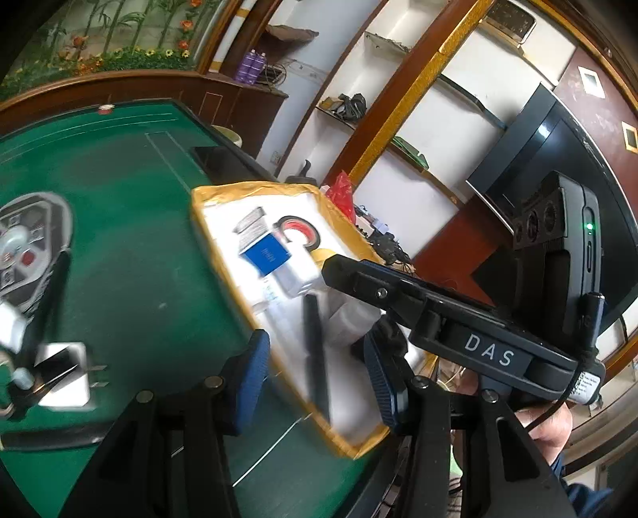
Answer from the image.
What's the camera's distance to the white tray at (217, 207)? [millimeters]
231
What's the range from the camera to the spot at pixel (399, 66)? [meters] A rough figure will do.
0.78
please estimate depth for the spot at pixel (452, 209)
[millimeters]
1019
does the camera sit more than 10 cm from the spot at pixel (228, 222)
yes
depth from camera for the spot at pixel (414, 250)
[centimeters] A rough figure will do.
120
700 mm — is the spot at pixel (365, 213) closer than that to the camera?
no
